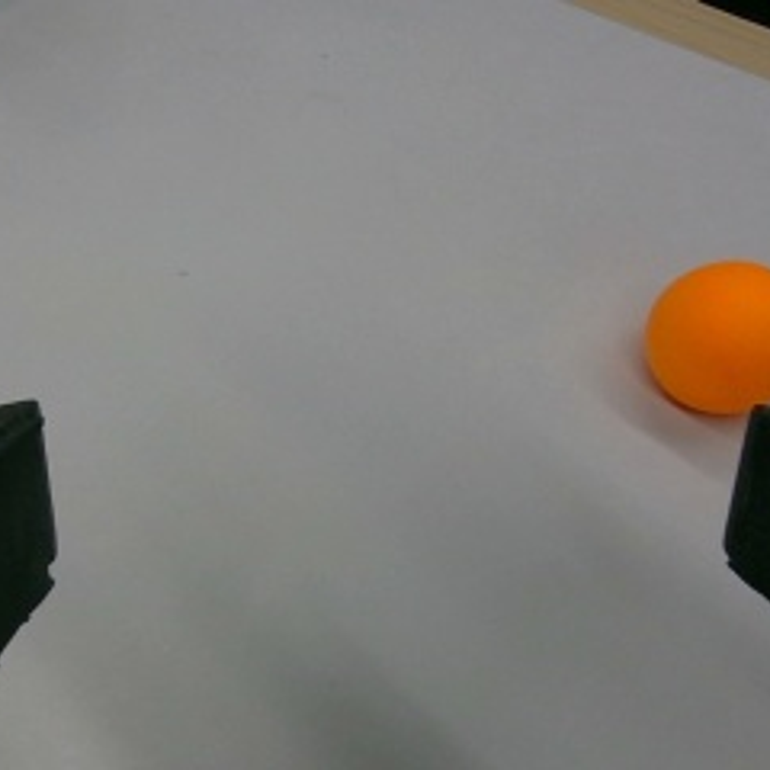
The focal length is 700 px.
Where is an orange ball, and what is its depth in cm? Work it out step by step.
Location: (729, 341)
Opposite edges: (731, 261), (731, 412)
Apparent span = 412 − 261 = 151 px
Real span ≈ 3.8 cm
Distance from the camera = focal length × real span / apparent span = 700 × 3.8 / 151 = 17.6 cm
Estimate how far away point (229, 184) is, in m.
0.244
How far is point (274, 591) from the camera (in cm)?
16.2
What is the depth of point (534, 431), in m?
0.188
